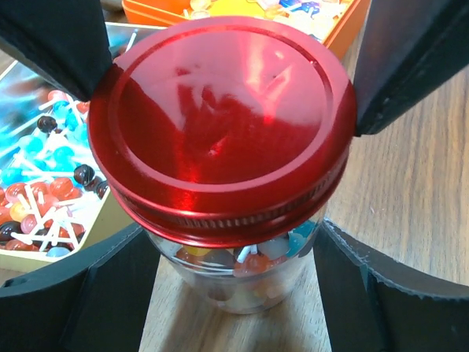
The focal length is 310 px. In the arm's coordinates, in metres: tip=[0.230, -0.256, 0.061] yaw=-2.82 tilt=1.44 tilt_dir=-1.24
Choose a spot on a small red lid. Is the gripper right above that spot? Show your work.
Small red lid: at (222, 122)
Spot straight below the gripper: (239, 224)
Error right in the image ≈ 0.004 m
Error up in the image ≈ -0.012 m (measured parallel to the ground, though from here the point appears above the landing spot)
Image right, in the arm's axes = (cos(yaw), sin(yaw)) = (cos(-2.82), sin(-2.82)) = (-0.949, -0.316)
Image up, in the arm's axes = (-sin(yaw), cos(yaw)) = (0.316, -0.949)
Move = error right × image right + error up × image up = 0.004 × (-0.949, -0.316) + (-0.012) × (0.316, -0.949) = (-0.008, 0.010) m
New position = tip + move = (0.230, -0.256) + (-0.008, 0.010) = (0.222, -0.246) m
Distance to move = √((-0.008)² + 0.010²) = 0.013 m
Lined up (within 0.02 m)? 0.013 < 0.02, so yes
